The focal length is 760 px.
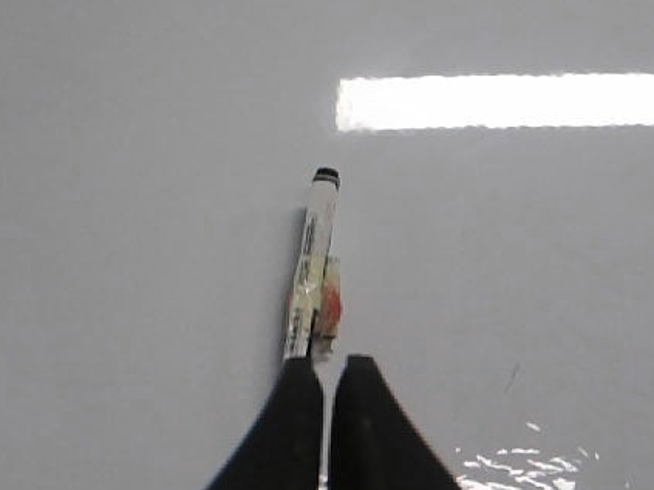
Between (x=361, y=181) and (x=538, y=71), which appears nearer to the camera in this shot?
(x=361, y=181)

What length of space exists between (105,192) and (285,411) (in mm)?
366

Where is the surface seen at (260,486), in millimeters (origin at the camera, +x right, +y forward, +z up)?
(-7, 80, -25)

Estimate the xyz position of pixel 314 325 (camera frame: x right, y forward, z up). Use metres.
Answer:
(-0.006, 0.402, -0.042)

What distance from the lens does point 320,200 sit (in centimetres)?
42.5

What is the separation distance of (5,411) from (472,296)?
0.830 feet

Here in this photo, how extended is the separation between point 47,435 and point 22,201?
5.12 inches

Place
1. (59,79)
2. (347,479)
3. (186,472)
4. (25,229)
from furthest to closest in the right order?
(59,79), (25,229), (186,472), (347,479)

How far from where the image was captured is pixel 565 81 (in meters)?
0.49

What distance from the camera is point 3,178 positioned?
435mm

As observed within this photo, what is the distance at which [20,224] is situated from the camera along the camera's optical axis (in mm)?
426

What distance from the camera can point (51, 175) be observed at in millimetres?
438

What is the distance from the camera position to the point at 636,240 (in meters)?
0.46

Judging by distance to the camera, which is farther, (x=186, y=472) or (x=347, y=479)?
(x=186, y=472)

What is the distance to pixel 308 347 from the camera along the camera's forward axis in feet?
1.31

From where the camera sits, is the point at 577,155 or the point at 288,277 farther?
the point at 577,155

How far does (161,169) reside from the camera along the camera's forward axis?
446 millimetres

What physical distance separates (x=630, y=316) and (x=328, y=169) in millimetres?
190

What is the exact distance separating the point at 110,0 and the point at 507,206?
28.2cm

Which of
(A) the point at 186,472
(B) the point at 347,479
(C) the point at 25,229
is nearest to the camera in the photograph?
(B) the point at 347,479

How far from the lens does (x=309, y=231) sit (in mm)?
421

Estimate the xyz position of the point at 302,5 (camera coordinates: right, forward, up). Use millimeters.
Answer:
(-16, 493, 158)

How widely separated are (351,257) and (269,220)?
0.05m
